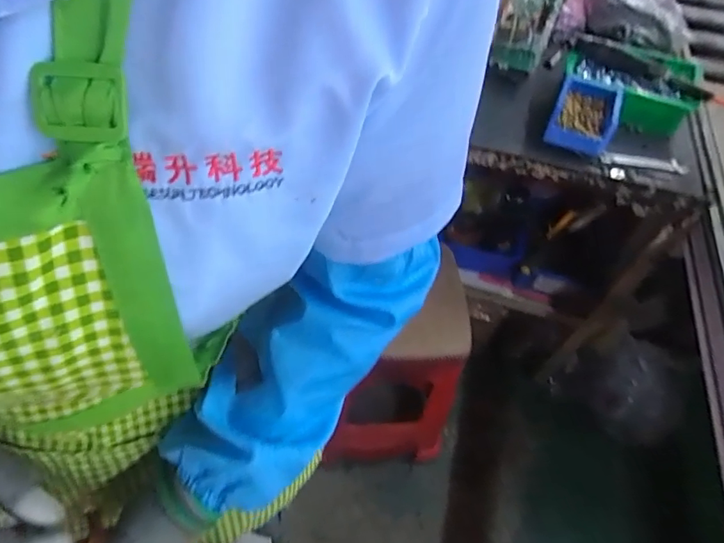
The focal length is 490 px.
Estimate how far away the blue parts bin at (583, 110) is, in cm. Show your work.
Edge pixels: (596, 79), (571, 152)
Real size ≈ 14.5 cm
Apparent size = √((596 - 571)² + (152 - 79)²) = 77 px
Depth = focal length × real size / apparent size = 490 × 14.5 / 77 = 92.3 cm
